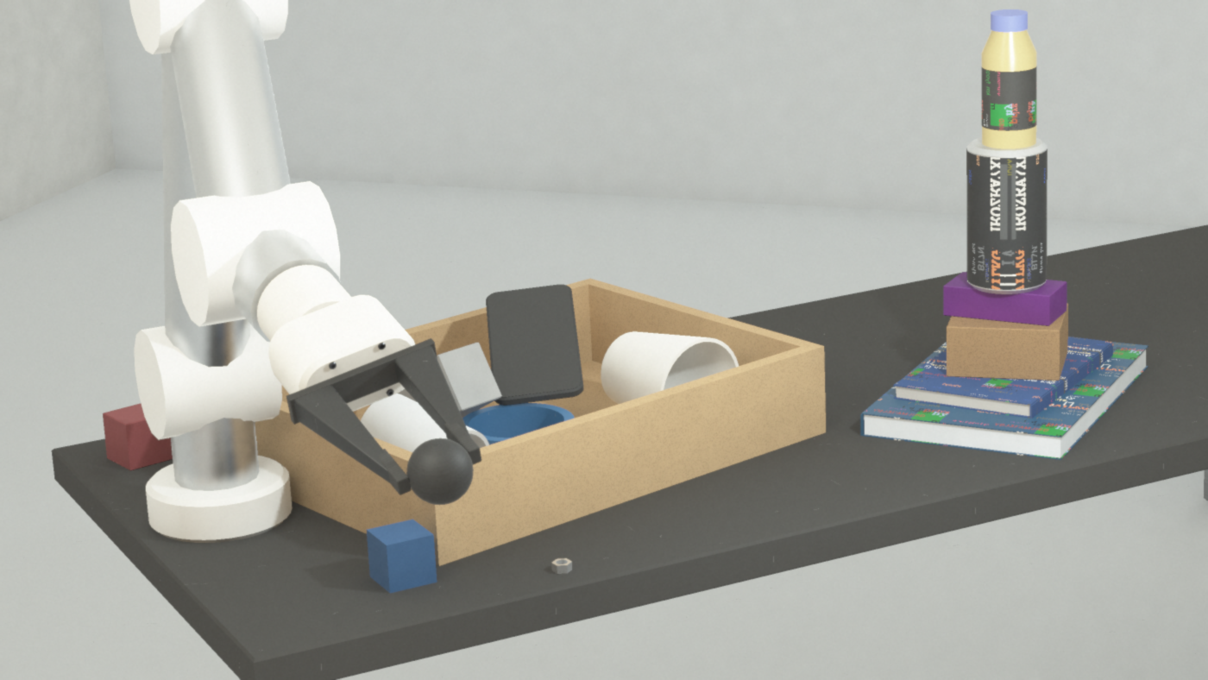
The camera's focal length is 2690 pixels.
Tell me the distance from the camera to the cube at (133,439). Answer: roughly 7 ft
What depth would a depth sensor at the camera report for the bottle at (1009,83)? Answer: roughly 7 ft
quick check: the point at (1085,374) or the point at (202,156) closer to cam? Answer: the point at (202,156)
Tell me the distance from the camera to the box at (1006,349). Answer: roughly 7 ft
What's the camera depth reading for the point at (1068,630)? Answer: roughly 12 ft
